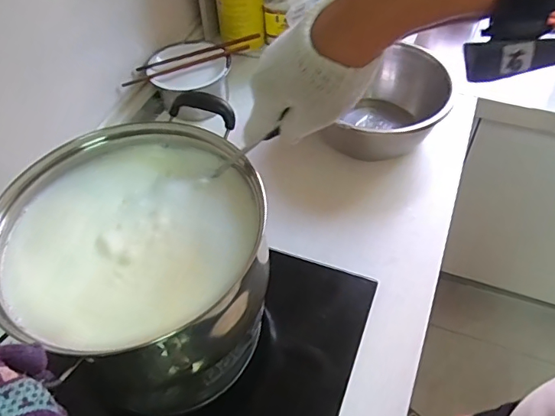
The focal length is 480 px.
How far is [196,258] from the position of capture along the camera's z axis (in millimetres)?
483

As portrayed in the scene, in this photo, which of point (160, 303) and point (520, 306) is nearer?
point (160, 303)

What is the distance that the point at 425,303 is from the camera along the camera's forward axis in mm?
663

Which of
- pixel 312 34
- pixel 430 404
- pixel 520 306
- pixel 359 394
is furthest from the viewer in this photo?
pixel 520 306

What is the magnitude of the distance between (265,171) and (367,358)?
330 mm

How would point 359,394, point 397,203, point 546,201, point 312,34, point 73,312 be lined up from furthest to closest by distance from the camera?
point 546,201
point 397,203
point 359,394
point 73,312
point 312,34

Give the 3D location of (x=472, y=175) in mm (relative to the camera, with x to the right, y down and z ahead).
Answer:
(459, -77, 1127)

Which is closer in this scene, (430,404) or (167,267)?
(167,267)

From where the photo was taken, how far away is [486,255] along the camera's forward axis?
1338 millimetres

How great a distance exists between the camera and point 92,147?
1.802 feet

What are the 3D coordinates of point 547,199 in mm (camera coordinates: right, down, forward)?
(635, -19, 1121)

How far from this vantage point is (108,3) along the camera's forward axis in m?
0.83

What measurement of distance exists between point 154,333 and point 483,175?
3.046 feet

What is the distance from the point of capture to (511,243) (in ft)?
4.19

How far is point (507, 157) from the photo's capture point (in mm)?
1045

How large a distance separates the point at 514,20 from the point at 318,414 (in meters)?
0.74

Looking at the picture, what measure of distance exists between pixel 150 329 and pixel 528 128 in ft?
2.73

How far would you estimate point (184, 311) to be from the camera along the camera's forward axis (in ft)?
1.47

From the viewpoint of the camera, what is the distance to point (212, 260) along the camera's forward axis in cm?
48.3

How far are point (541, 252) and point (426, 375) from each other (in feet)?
1.54

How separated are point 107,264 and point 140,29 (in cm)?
55.8

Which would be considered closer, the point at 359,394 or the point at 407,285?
the point at 359,394

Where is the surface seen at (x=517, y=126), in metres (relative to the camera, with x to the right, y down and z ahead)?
(0.475, -0.161, 0.943)
